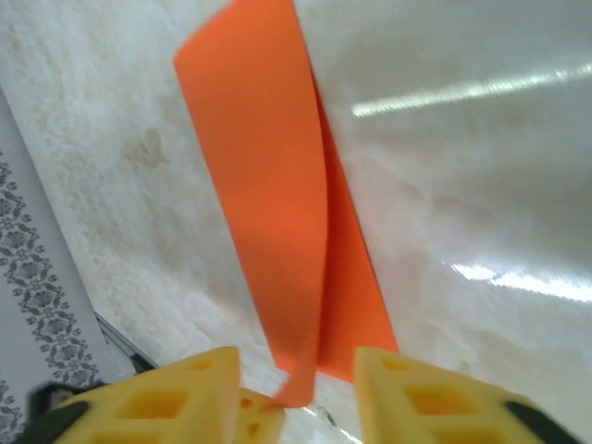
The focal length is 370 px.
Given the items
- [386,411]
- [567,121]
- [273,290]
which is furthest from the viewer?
[273,290]

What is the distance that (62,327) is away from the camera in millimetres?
666

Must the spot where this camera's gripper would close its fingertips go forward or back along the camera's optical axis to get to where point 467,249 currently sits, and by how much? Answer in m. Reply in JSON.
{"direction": "forward", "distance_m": 0.024}

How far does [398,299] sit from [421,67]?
3.37 inches

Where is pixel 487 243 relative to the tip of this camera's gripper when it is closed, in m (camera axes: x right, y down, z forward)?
(0.059, -0.030, 0.019)

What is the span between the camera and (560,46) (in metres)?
0.08

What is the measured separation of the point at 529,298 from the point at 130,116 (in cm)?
26.9

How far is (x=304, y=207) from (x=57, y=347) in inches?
27.86

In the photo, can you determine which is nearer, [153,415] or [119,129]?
[153,415]

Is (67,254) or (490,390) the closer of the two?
(490,390)

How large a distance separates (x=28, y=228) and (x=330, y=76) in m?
0.68

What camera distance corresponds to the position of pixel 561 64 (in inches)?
3.34

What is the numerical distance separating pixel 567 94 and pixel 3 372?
2.712 ft

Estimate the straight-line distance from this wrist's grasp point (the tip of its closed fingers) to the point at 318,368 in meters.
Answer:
0.12

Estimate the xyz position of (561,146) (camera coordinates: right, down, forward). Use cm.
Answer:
(6.7, -2.0, 9.0)

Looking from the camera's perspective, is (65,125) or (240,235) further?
(65,125)

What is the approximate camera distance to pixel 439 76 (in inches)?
4.13

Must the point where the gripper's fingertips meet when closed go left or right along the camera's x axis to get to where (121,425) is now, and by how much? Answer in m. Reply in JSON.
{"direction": "left", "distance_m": 0.028}

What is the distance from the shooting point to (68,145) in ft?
1.36

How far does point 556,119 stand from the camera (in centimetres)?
8.9

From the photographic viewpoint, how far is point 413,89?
0.367 feet

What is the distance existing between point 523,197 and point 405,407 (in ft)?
0.23

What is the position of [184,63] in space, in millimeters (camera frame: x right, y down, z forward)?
(-60, -87, 193)

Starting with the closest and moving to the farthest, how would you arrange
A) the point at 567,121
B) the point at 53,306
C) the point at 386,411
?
the point at 386,411
the point at 567,121
the point at 53,306

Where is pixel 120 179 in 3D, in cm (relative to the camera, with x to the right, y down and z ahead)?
(-16.0, -4.2, 32.9)

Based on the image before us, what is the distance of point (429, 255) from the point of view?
0.422 ft

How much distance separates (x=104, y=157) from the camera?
33.8cm
